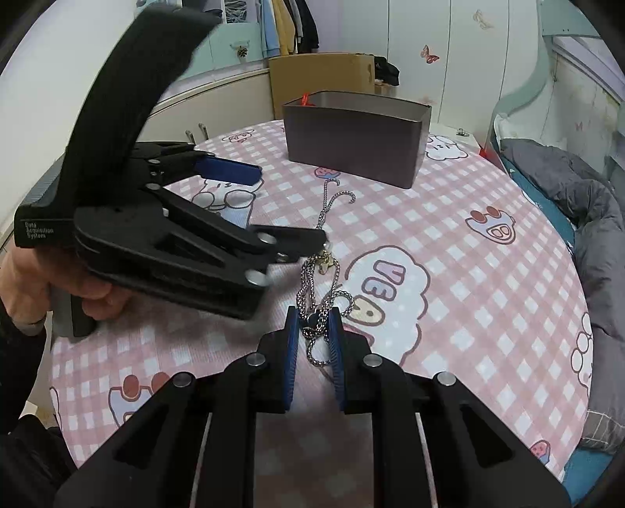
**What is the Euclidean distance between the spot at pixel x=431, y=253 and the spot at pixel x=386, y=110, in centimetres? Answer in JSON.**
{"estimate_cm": 19.2}

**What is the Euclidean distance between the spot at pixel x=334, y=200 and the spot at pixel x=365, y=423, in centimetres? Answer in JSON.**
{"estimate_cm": 16.9}

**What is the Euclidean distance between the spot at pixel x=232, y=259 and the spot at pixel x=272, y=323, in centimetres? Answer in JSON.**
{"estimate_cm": 5.9}

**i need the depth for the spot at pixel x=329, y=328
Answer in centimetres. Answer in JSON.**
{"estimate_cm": 11.8}

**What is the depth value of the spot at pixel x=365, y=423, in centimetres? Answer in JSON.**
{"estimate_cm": 9.1}

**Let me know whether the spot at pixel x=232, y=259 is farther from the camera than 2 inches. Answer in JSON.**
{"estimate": true}

